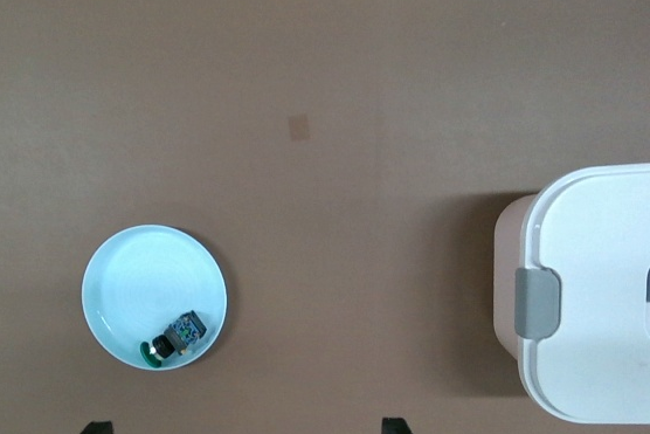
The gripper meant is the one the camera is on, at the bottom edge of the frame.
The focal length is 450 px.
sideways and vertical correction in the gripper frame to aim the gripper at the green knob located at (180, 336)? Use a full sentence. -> The sideways and vertical offset from the gripper's axis to the green knob located at (180, 336) is 11.2cm left and 7.0cm down.
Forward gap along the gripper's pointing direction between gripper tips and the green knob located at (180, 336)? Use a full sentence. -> The approach-axis offset between the TCP and the green knob located at (180, 336) is 38.8cm.
